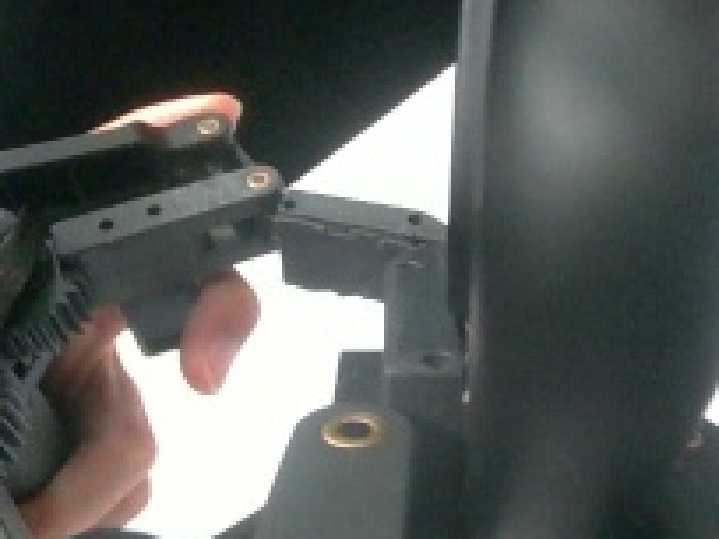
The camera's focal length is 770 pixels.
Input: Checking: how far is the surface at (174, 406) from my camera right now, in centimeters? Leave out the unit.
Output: 42.7
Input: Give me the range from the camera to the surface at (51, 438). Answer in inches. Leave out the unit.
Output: 7.1
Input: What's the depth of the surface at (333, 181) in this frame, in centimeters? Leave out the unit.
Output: 51.8
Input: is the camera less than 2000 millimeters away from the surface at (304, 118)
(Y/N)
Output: Y
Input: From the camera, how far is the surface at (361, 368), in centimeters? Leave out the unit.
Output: 9.1
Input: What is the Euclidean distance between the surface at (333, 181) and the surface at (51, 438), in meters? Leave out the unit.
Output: 0.356
